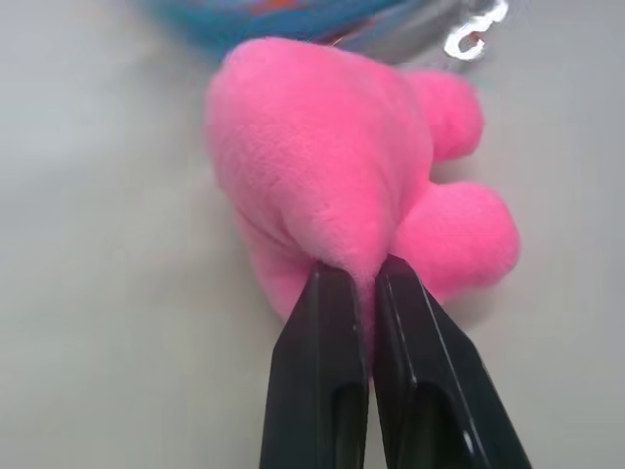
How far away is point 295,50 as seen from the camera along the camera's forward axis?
9.2 centimetres

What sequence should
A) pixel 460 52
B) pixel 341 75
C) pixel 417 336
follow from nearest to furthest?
pixel 417 336 < pixel 341 75 < pixel 460 52

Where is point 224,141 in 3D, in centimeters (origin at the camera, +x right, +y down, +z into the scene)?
(-2.0, -2.2, 8.8)

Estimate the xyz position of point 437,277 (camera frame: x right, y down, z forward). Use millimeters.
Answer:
(34, 11, 103)

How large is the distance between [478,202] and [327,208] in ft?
0.179

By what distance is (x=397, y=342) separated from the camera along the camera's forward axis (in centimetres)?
6.4

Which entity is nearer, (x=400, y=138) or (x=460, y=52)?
(x=400, y=138)

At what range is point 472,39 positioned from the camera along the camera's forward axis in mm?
161

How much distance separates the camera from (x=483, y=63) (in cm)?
16.1

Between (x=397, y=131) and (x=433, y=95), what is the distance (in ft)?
0.122

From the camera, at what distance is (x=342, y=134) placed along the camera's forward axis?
84 millimetres

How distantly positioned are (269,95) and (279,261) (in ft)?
0.131

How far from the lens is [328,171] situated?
0.261 ft

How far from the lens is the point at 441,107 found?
0.126 metres

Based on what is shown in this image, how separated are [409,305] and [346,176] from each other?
1.15 inches

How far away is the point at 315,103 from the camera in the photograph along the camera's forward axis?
84 mm

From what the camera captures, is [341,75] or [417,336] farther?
[341,75]

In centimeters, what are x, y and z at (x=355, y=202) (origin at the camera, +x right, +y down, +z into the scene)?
(0.9, -0.7, 7.9)

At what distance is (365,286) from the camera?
0.247ft

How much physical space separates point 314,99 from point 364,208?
27mm

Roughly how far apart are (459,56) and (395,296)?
13.5 centimetres

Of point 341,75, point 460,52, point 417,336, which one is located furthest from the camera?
point 460,52

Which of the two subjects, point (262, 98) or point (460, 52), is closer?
point (262, 98)
